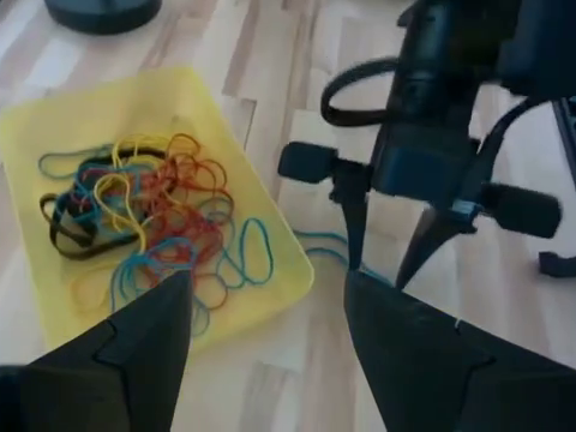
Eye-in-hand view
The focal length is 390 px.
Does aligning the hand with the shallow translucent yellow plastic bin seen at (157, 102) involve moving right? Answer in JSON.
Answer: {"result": false}
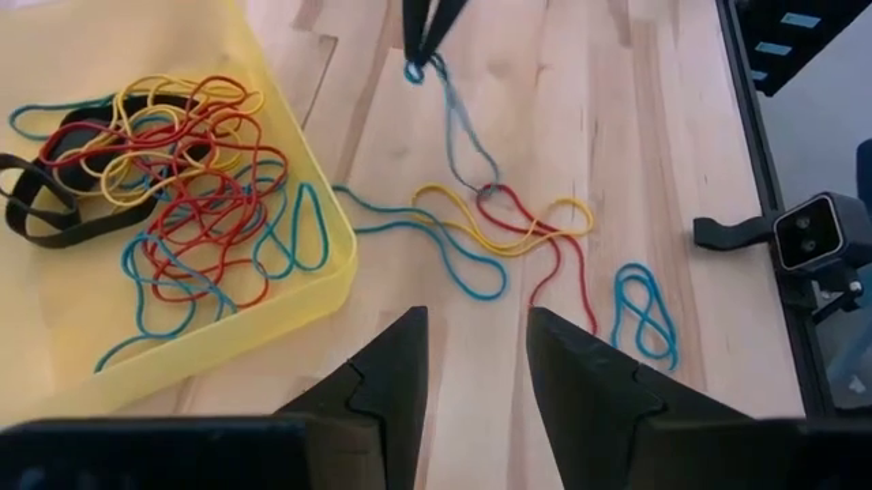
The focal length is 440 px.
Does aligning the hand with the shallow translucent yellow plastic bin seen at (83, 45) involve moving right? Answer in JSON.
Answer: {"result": false}
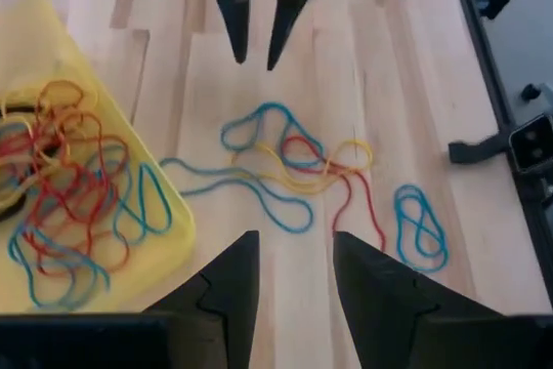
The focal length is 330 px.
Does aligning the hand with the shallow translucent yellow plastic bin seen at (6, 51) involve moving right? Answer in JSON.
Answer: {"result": false}
